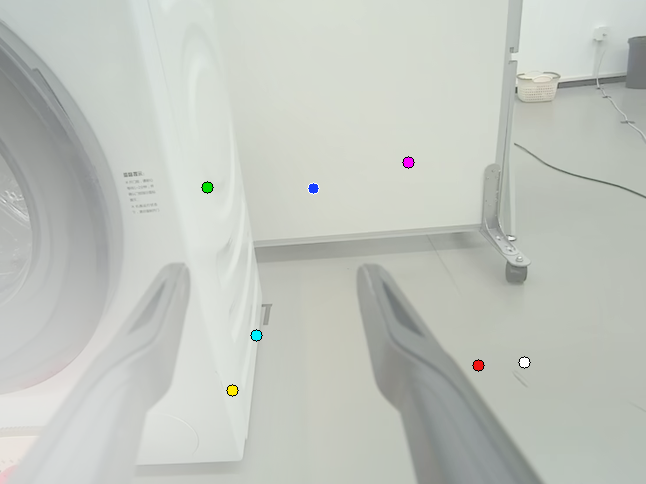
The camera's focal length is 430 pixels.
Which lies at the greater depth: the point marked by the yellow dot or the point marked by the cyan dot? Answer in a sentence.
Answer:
The point marked by the cyan dot sits farther back.
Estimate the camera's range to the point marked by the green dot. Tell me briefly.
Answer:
Looks like 20.8in.
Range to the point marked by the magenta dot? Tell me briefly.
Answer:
Approximately 41.1in.
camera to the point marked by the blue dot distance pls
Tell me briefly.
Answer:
Roughly 41.6in from the viewpoint.
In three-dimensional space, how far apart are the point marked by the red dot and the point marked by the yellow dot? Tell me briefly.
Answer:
Around 17.1in.
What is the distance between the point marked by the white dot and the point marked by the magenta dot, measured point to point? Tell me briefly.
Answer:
Roughly 19.4in in a straight line.
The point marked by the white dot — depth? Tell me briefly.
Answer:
Depth: 30.3in.
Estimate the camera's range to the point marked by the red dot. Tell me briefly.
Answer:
About 30.3in from the camera.
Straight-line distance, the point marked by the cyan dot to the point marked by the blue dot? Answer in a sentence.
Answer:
It comes to 16.2in.
